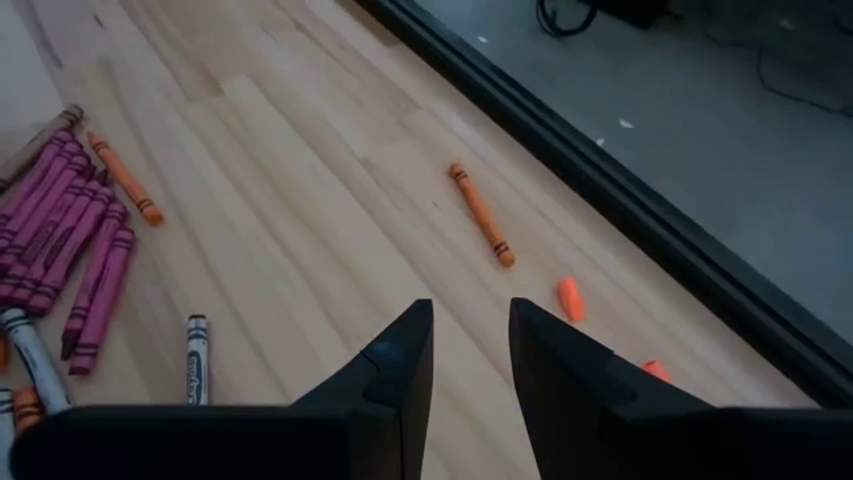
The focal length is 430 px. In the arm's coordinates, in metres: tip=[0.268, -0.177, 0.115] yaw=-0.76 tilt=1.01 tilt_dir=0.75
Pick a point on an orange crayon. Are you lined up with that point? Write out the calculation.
Orange crayon: pixel (457, 174)
Spot straight below the gripper: (427, 432)
Offset right in the picture ≈ 0.018 m
Offset up in the picture ≈ 0.162 m
Picture right, in the arm's axes = (cos(yaw), sin(yaw)) = (cos(-0.76), sin(-0.76)) = (0.725, -0.689)
Picture up, in the arm's axes = (-sin(yaw), cos(yaw)) = (0.689, 0.725)
Move = offset right × picture right + offset up × picture up = 0.018 × (0.725, -0.689) + 0.162 × (0.689, 0.725) = (0.125, 0.105) m
Target = tip + move = (0.268, -0.177) + (0.125, 0.105) = (0.393, -0.072) m
Length of the move = √(0.125² + 0.105²) = 0.163 m
Lined up (within 0.02 m)? 0.163 ≥ 0.02, so no
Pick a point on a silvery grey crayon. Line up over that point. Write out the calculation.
Silvery grey crayon: pixel (21, 332)
Spot straight below the gripper: (427, 432)
Offset right in the picture ≈ -0.194 m
Offset up in the picture ≈ 0.036 m
Picture right, in the arm's axes = (cos(yaw), sin(yaw)) = (cos(-0.76), sin(-0.76)) = (0.725, -0.689)
Picture up, in the arm's axes = (-sin(yaw), cos(yaw)) = (0.689, 0.725)
Move = offset right × picture right + offset up × picture up = -0.194 × (0.725, -0.689) + 0.036 × (0.689, 0.725) = (-0.116, 0.160) m
Target = tip + move = (0.268, -0.177) + (-0.116, 0.160) = (0.152, -0.017) m
Length of the move = √((-0.116)² + 0.160²) = 0.198 m
Already lined up (within 0.02 m)? 0.198 ≥ 0.02, so no
